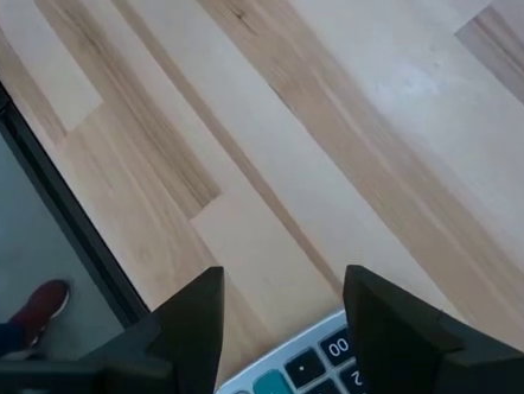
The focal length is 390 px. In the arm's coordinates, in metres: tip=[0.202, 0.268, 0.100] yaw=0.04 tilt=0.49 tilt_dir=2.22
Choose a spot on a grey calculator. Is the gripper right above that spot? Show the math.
Grey calculator: pixel (294, 379)
Going straight down, the gripper lands at: (320, 256)
Error right in the image ~ -0.012 m
Error up in the image ~ -0.063 m
Image right, in the arm's axes = (cos(yaw), sin(yaw)) = (cos(0.04), sin(0.04)) = (0.999, 0.040)
Image up, in the arm's axes = (-sin(yaw), cos(yaw)) = (-0.040, 0.999)
Move = error right * image right + error up * image up = -0.012 * (0.999, 0.040) + (-0.063) * (-0.040, 0.999) = (-0.009, -0.063) m
Goal = tip + move = (0.202, 0.268) + (-0.009, -0.063) = (0.193, 0.205) m
Distance to move = sqrt((-0.009)**2 + (-0.063)**2) = 0.064 m
Lined up (within 0.02 m)? 0.064 >= 0.02, so no
